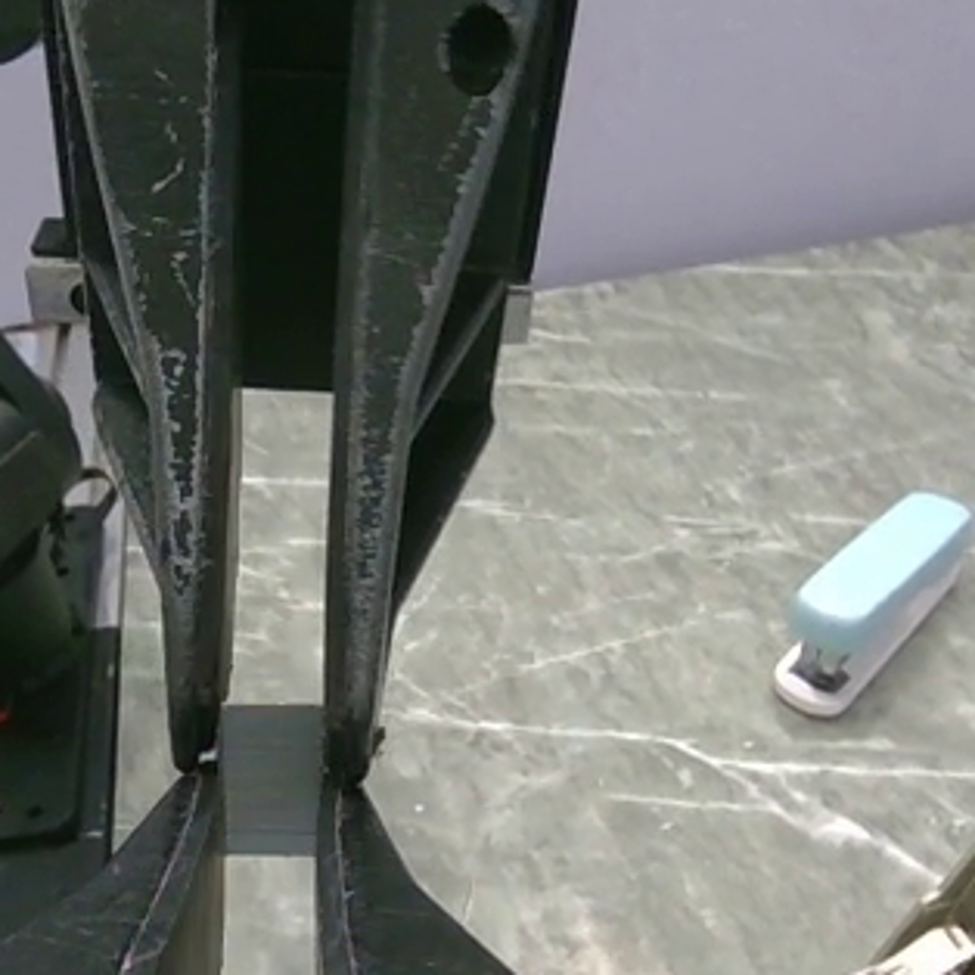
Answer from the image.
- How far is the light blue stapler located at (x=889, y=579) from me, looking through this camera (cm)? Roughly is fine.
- 44 centimetres.
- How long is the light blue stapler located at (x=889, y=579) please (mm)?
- 106 millimetres.
